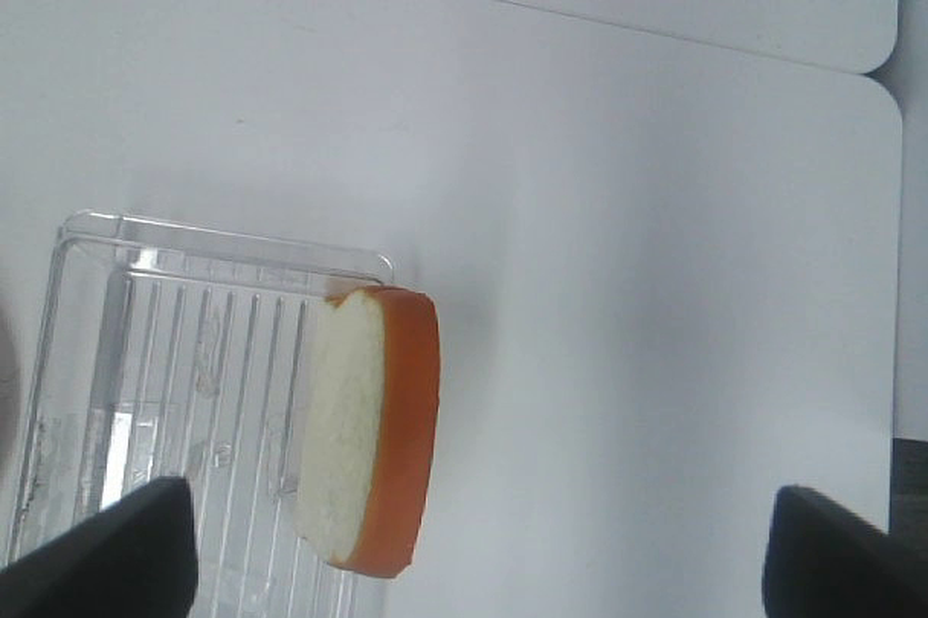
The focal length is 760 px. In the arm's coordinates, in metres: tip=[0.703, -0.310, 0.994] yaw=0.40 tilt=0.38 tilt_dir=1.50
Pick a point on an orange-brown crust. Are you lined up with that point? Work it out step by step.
Orange-brown crust: pixel (412, 347)
Where the gripper would land: (412, 432)
Error right in the image ≈ 0.001 m
Error up in the image ≈ 0.026 m
Image right, in the arm's axes = (cos(yaw), sin(yaw)) = (cos(0.40), sin(0.40)) = (0.921, 0.389)
Image up, in the arm's axes = (-sin(yaw), cos(yaw)) = (-0.389, 0.921)
Move = error right × image right + error up × image up = 0.001 × (0.921, 0.389) + 0.026 × (-0.389, 0.921) = (-0.009, 0.024) m
Goal = tip + move = (0.703, -0.310) + (-0.009, 0.024) = (0.694, -0.286) m
Length of the move = √((-0.009)² + 0.024²) = 0.026 m
Lined up (within 0.02 m)? 0.026 ≥ 0.02, so no
